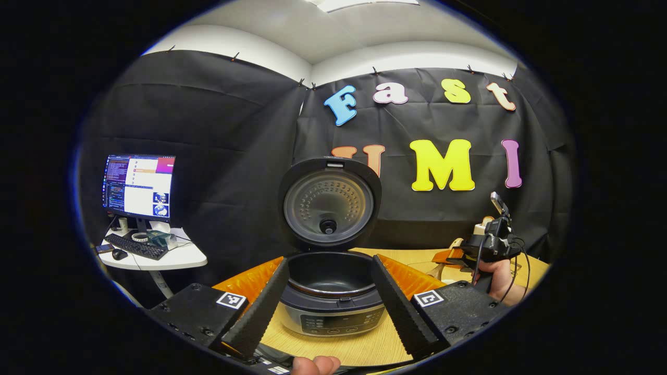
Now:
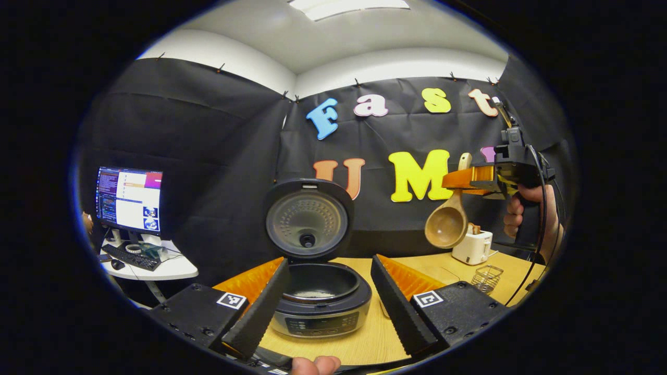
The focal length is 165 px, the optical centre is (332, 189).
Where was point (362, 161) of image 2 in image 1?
[383, 148]
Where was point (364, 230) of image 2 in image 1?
[383, 219]
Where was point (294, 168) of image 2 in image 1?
[311, 154]
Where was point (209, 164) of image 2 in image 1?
[224, 150]
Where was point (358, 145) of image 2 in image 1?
[378, 131]
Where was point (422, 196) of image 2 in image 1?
[444, 186]
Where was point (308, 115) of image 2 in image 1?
[326, 102]
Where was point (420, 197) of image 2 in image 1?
[441, 186]
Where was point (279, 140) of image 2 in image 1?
[296, 126]
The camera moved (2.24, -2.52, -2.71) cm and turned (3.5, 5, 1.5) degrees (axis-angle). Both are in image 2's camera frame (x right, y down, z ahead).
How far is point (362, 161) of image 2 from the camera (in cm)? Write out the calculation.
Same point in image 1: (383, 148)
Lens distortion: too large to triangulate
Estimated depth ~ 86.6 cm
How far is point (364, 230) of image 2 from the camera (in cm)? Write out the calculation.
Same point in image 1: (383, 219)
Lens distortion: too large to triangulate
Estimated depth ~ 79.1 cm
